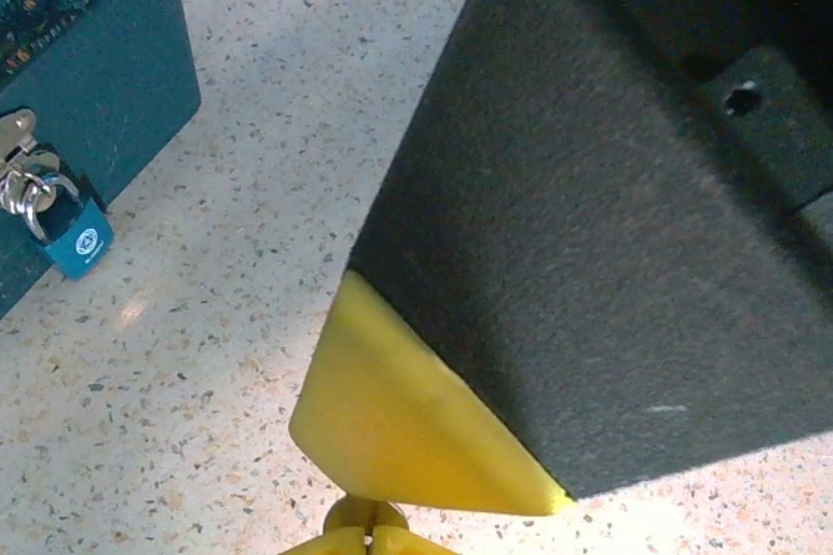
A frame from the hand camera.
How wide is the padlock at (x=73, y=232) where the fingers would close on it, in mm? -> My estimate is 24 mm.
